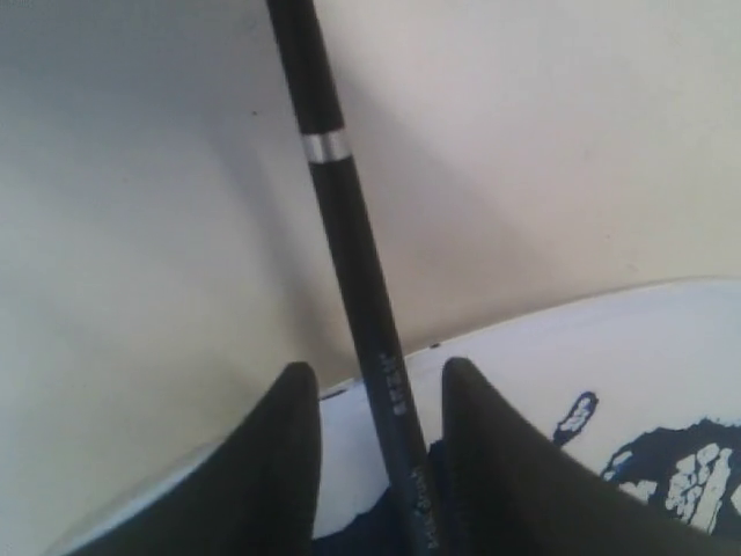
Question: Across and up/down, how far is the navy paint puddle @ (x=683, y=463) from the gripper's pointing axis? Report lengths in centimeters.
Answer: Shift 10.6 centimeters to the right and 6.2 centimeters down.

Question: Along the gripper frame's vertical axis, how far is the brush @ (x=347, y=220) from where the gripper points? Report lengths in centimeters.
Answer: For the arm to point straight at the brush @ (x=347, y=220), its up/down shift in the end effector's frame is 3.7 centimeters up.

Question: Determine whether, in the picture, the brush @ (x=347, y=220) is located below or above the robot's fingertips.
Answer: The brush @ (x=347, y=220) appears above the robot's fingertips in the picture.

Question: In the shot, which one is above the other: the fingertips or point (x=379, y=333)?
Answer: In the shot, point (x=379, y=333) is above the fingertips.

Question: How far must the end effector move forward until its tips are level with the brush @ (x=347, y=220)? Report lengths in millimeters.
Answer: Still 17 millimeters.

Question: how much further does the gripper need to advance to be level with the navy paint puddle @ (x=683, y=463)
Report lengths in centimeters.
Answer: Around 5.7 centimeters to go.

